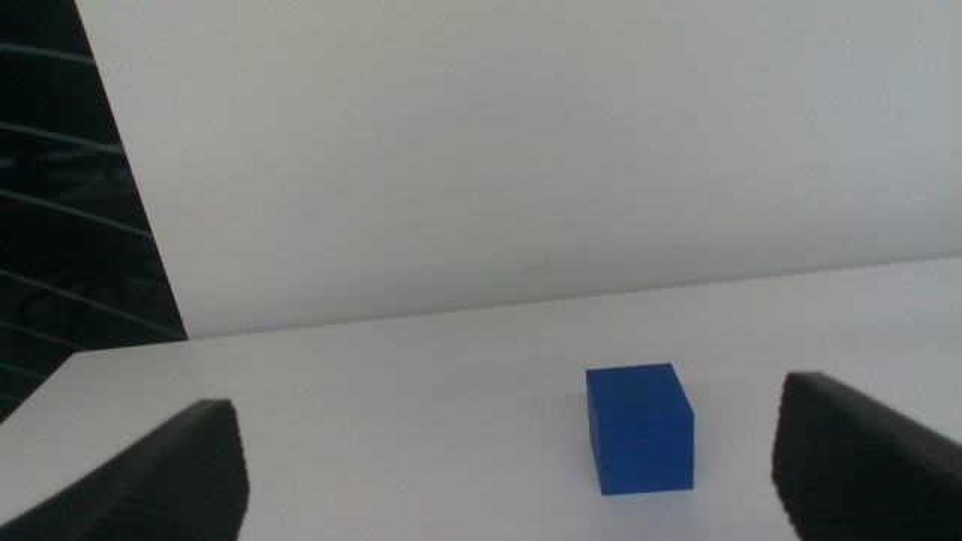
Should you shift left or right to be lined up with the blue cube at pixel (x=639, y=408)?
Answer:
Right
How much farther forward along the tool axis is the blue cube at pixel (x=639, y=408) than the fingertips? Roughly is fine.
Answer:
Approx. 20 cm
